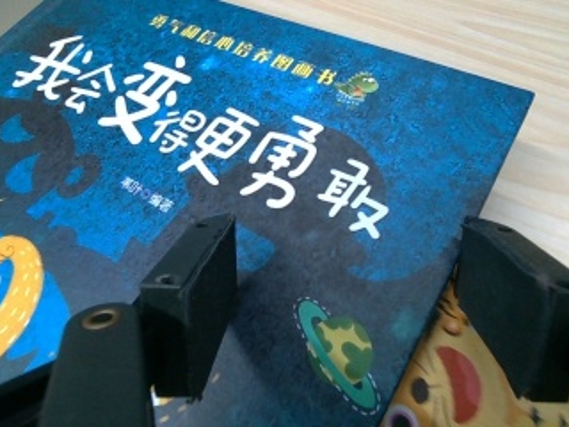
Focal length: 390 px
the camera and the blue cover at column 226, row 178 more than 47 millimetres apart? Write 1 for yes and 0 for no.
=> 1
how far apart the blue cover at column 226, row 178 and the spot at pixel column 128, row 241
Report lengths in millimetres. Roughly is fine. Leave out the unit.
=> 31
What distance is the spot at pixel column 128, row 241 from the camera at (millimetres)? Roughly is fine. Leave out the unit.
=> 105
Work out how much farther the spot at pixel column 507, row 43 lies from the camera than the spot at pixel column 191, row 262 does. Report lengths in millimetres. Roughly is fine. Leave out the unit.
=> 108
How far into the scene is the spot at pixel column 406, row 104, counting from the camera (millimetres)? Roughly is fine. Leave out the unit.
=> 123
